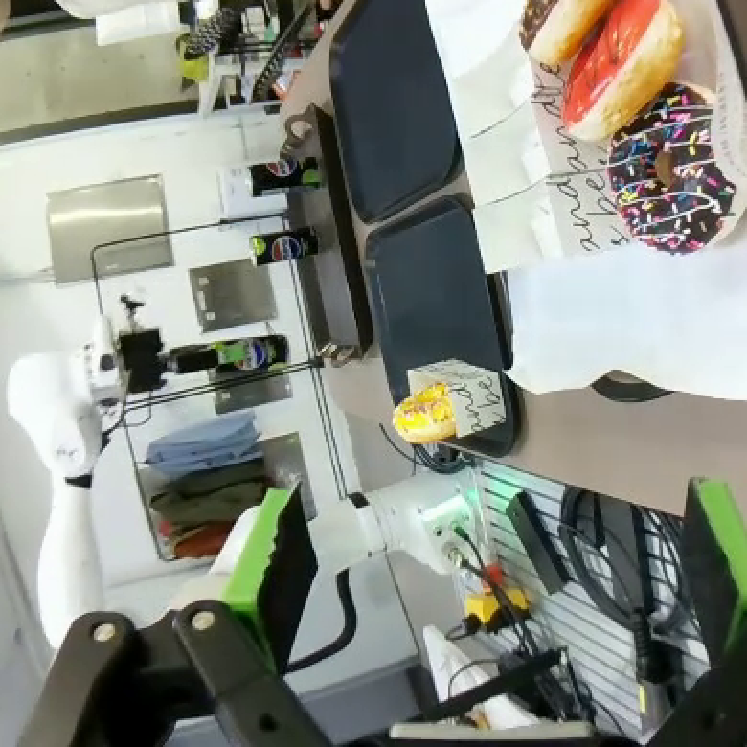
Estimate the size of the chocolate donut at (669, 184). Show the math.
True size ≈ 8.0 cm
Edges: (650, 106), (691, 252)
Apparent size = √((691 − 650)² + (252 − 106)²) = 152 px
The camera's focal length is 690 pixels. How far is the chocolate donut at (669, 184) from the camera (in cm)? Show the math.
Depth = focal length × true size ÷ apparent size = 690 × 8.0 ÷ 152 = 36.3 cm
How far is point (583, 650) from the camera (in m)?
0.916
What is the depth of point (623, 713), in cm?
84.1
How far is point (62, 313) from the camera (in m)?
3.301
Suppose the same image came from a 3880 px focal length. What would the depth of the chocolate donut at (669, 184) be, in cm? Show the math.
Depth = focal length × true size ÷ apparent size = 3880 × 8.0 ÷ 152 = 204.2 cm
